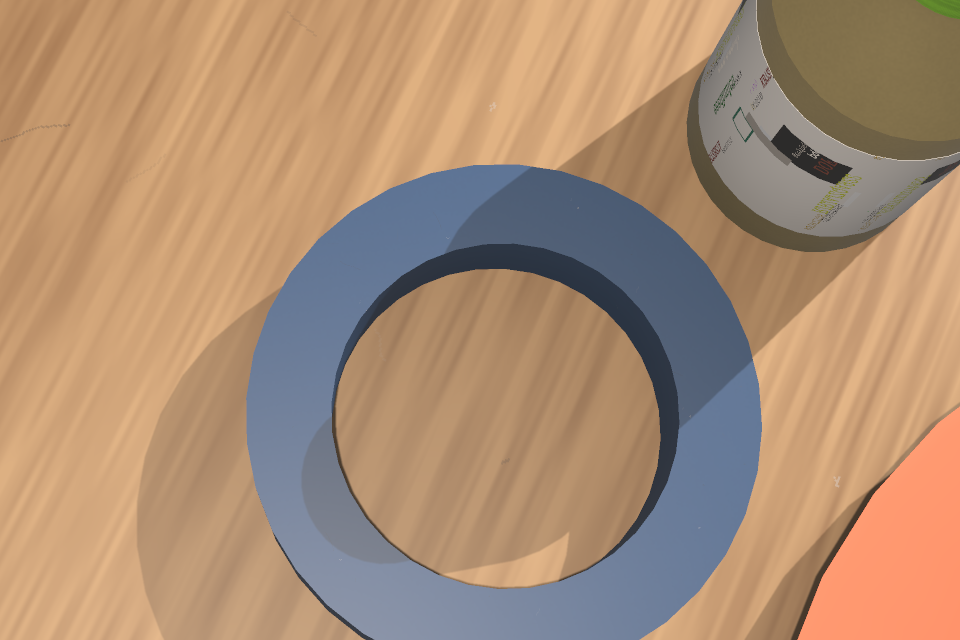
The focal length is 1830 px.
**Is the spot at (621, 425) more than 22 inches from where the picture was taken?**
Nope

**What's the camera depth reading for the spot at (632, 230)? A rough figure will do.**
Estimated at 16 inches.

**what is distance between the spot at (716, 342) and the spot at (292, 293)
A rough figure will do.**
About 4 inches apart.

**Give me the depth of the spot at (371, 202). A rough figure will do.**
That's 16 inches.

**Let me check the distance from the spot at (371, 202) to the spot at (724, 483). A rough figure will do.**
Somewhere around 4 inches.

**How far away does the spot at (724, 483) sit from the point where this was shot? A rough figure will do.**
16 inches from the camera.

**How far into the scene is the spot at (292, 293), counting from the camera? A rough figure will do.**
Looks like 16 inches.

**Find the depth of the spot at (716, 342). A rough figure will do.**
16 inches, roughly.

